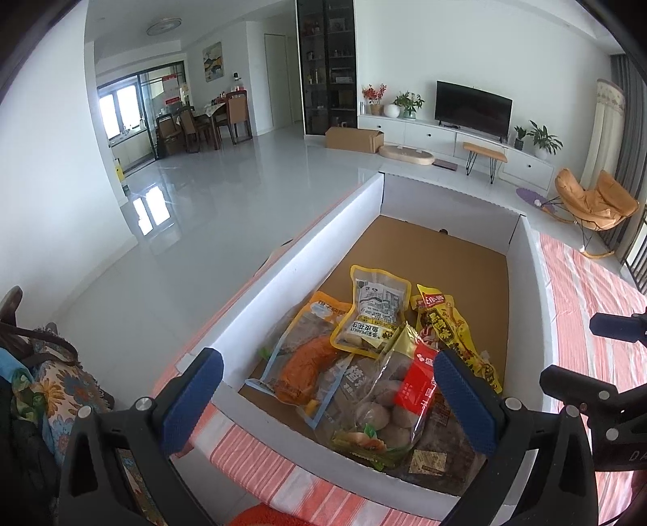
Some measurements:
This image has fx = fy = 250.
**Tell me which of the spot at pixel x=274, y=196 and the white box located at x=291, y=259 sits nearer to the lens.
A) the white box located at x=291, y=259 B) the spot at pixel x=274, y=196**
A

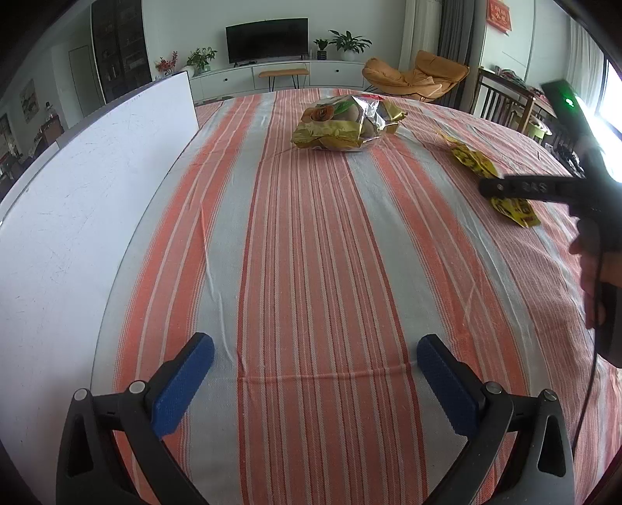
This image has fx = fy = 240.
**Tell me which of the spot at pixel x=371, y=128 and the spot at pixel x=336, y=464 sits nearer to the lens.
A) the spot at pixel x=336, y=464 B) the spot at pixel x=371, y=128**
A

